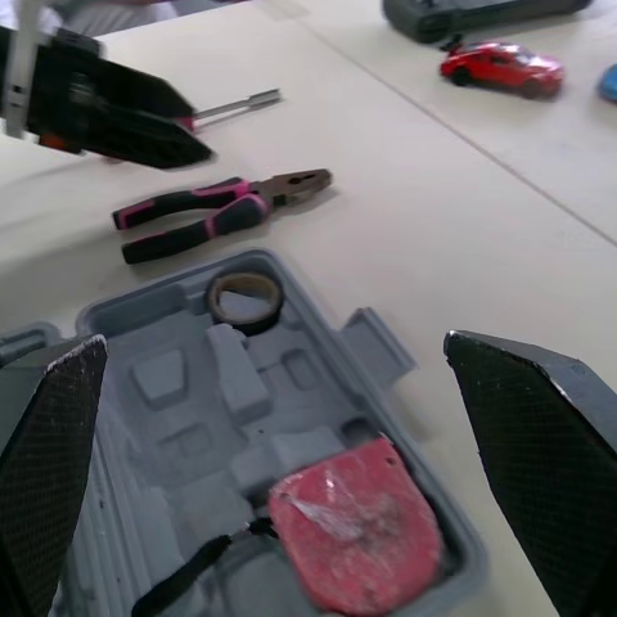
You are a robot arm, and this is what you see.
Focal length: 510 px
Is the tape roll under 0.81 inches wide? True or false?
False.
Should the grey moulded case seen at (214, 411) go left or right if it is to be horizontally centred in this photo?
Right.
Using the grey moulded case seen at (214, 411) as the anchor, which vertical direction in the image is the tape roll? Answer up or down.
Up.
